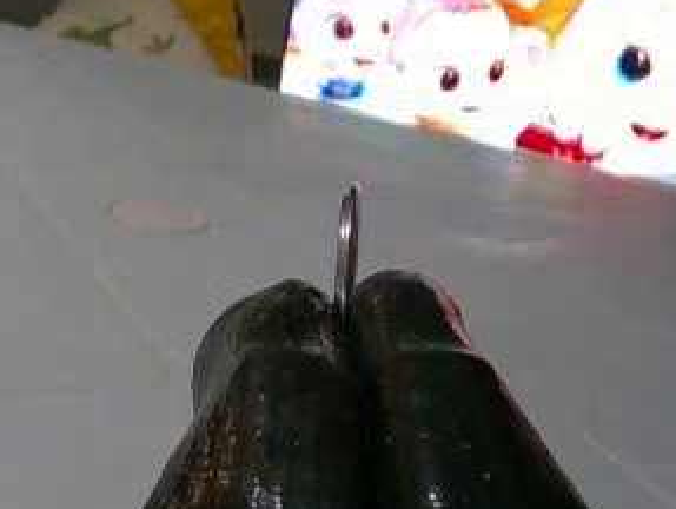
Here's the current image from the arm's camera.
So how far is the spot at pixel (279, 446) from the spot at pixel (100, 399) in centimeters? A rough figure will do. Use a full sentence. The actual distance between the spot at pixel (279, 446) and the spot at pixel (100, 399) is close to 23cm.
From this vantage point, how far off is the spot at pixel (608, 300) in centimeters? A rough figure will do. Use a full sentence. The spot at pixel (608, 300) appears at a camera distance of 46cm.
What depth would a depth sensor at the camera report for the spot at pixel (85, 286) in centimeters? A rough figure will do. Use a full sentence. The depth of the spot at pixel (85, 286) is 36cm.
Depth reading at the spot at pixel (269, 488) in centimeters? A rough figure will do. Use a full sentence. The camera is separated from the spot at pixel (269, 488) by 6cm.
